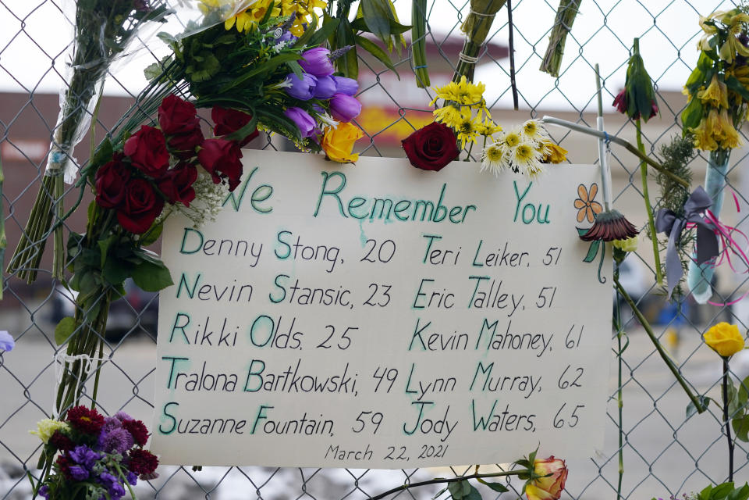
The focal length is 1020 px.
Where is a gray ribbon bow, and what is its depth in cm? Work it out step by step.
Pixel: (679, 226)
Endpoints: (670, 296), (700, 186)
Apparent span = √((700 − 670)² + (296 − 186)²) = 114 px
True span ≈ 15.2 cm
Distance from the camera = focal length × true span ÷ apparent span = 1020 × 15.2 ÷ 114 = 136.0 cm
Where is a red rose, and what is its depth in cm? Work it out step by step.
Pixel: (431, 147)
Endpoints: (406, 153), (455, 141)
Apparent span = √((455 − 406)² + (153 − 141)²) = 50 px
True span ≈ 5.9 cm
Distance from the camera = focal length × true span ÷ apparent span = 1020 × 5.9 ÷ 50 = 120.4 cm
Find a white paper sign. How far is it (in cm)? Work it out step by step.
Pixel: (383, 319)
Endpoints: (158, 335), (611, 301)
Apparent span = √((611 − 158)² + (335 − 301)²) = 454 px
True span ≈ 54.0 cm
Distance from the camera = focal length × true span ÷ apparent span = 1020 × 54.0 ÷ 454 = 121.3 cm
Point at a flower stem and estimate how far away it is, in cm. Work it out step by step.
Pixel: (649, 205)
Endpoints: (637, 119), (660, 285)
Apparent span = √((660 − 637)² + (285 − 119)²) = 168 px
True span ≈ 22.2 cm
Distance from the camera = focal length × true span ÷ apparent span = 1020 × 22.2 ÷ 168 = 134.8 cm
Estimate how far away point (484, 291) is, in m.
1.237
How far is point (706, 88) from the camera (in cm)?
136.1
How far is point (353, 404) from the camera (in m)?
1.205
